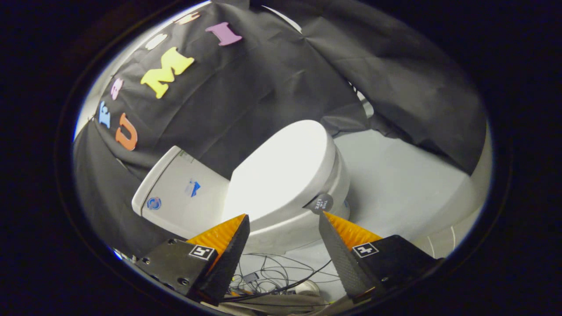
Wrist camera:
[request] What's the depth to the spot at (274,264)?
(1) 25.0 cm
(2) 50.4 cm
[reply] 2
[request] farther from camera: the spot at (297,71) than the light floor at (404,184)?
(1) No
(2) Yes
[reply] 2
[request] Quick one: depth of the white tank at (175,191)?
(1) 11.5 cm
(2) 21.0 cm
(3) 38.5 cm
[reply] 3
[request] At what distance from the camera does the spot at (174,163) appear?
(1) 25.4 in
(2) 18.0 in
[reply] 2
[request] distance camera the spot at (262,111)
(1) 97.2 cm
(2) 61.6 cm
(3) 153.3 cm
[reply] 1
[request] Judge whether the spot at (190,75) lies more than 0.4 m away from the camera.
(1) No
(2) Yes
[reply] 2
